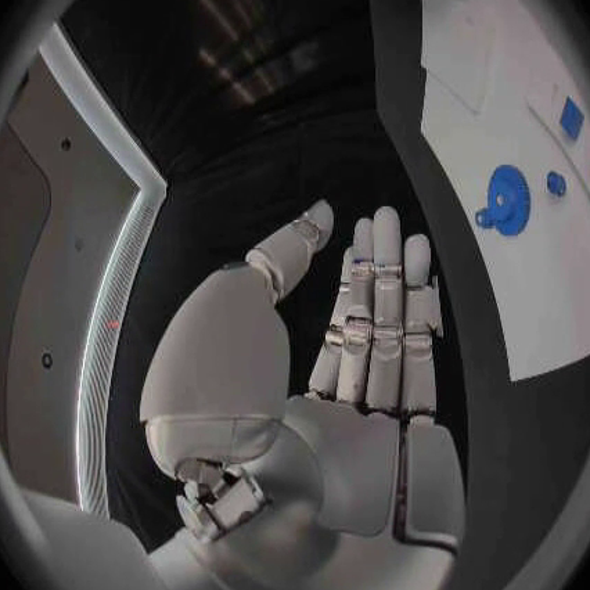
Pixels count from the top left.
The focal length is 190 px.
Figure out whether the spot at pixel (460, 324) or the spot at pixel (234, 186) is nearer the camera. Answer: the spot at pixel (460, 324)
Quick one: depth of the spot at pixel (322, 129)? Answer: roughly 0.989 m
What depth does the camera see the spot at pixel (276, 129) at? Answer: roughly 1.123 m
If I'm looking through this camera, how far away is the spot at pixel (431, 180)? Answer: roughly 0.282 m
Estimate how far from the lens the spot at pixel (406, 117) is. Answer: roughly 0.304 m
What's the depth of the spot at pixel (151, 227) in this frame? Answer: roughly 1.308 m
